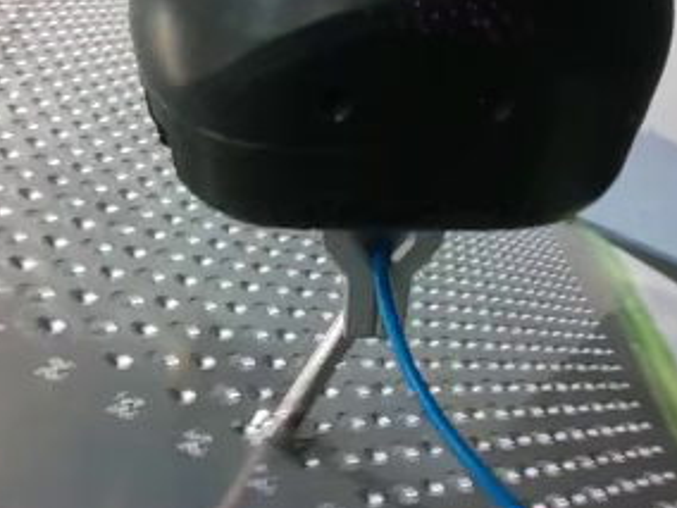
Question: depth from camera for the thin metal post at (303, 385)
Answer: 0.201 meters

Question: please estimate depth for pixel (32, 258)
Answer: 0.218 meters

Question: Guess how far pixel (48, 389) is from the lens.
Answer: 0.174 meters

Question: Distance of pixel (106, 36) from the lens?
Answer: 0.462 meters

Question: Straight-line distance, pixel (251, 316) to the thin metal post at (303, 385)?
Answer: 0.059 meters

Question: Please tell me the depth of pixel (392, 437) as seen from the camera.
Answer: 0.233 meters

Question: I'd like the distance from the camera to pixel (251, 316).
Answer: 0.255 meters

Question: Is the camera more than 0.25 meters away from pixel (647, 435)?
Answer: yes

